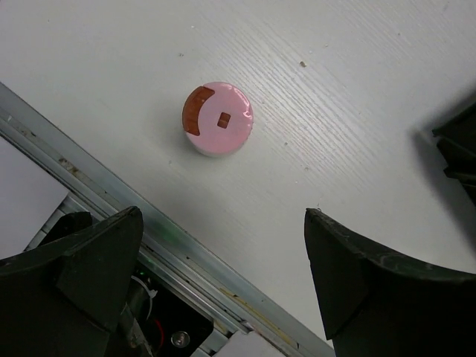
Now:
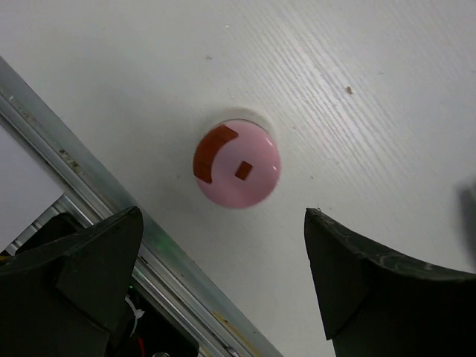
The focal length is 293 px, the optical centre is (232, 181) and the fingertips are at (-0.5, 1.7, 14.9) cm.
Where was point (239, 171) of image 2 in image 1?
[220, 121]
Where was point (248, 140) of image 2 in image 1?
[223, 94]
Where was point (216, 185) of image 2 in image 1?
[204, 136]
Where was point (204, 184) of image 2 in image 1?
[193, 137]
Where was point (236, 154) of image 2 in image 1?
[216, 108]
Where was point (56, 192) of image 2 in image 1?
[61, 192]
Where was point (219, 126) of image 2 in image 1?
[198, 87]
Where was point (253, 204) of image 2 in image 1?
[236, 147]
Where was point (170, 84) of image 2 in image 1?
[151, 81]
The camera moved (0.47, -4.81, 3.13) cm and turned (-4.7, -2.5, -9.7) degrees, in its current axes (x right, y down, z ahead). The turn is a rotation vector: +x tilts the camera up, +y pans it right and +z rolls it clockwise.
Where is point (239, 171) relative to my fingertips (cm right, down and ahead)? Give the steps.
Match in image 1: (220, 121)
Lens distortion: small
Without the rotation = (220, 121) rotated by (4.7, 2.5, 9.7) degrees = (245, 95)
Shift in y = 95 - 171 = -76 px
Pixels from centre = 95 - 181 = -86 px
Depth = (focal length × move down - pixels from centre × move ahead) / shift = (293 × (-4.81) - (-86) × 3.13) / (-76) = (-1409.33 - (-269.18)) / (-76) = -1140.15 / (-76) = 15.0 cm
Right of the camera = (x - centre x) × depth / focal length = (239 - 232) × 15.0 / 293 = 0.4 cm
Down from the camera = (y - centre y) × depth / focal length = (171 - 181) × 15.0 / 293 = -0.5 cm
Offset = (right, down, depth) - fingertips = (0.4, -0.5, 15.0) - (-0.5, 1.7, 14.9) = (0.9, -2.2, 0.1) cm
If I closed now, would that point be between the fingertips? no
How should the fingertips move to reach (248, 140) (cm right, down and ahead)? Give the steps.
Match in image 1: (223, 94)
Lens distortion: small
Without the rotation = (223, 94) rotated by (4.7, 2.5, 9.7) degrees = (253, 68)
Shift in y = 68 - 140 = -72 px
Pixels from centre = 68 - 181 = -113 px
Depth = (focal length × move down - pixels from centre × move ahead) / shift = (293 × (-4.81) - (-113) × 3.13) / (-72) = (-1409.33 - (-353.69)) / (-72) = -1055.64 / (-72) = 14.7 cm
Right of the camera = (x - centre x) × depth / focal length = (248 - 232) × 14.7 / 293 = 0.8 cm
Down from the camera = (y - centre y) × depth / focal length = (140 - 181) × 14.7 / 293 = -2.1 cm
Offset = (right, down, depth) - fingertips = (0.8, -2.1, 14.7) - (-0.5, 1.7, 14.9) = (1.3, -3.8, -0.2) cm
If I closed now, would that point be between the fingertips? no
